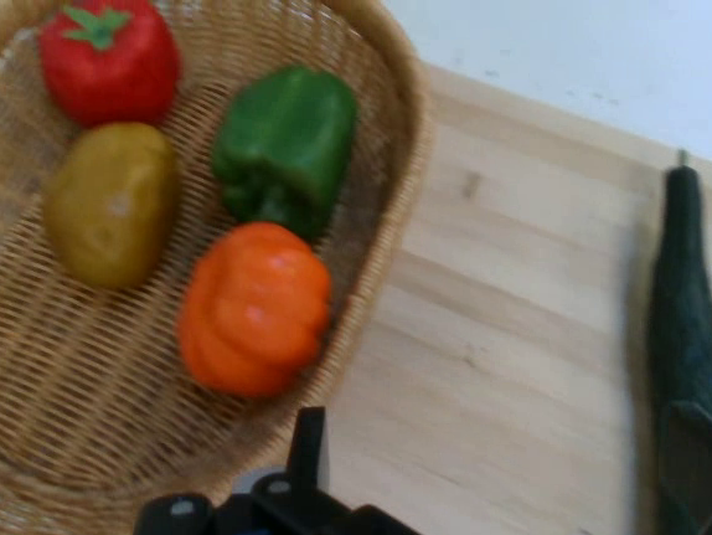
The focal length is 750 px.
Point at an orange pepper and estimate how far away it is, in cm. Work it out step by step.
Position in the image: (254, 308)
Opposite edges: (227, 392), (286, 228)
Span in pixels = √((286 - 227)² + (392 - 228)²) = 174 px
Actual span ≈ 8.1 cm
Distance from the camera = focal length · actual span / span in pixels = 750 · 8.1 / 174 = 34.9 cm
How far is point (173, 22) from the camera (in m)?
0.468
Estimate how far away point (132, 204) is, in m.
0.376
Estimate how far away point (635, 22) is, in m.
0.513
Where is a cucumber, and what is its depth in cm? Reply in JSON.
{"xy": [687, 337], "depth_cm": 36.1}
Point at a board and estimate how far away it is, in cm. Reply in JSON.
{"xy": [525, 373], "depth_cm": 39.5}
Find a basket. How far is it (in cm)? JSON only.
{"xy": [30, 373], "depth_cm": 39.1}
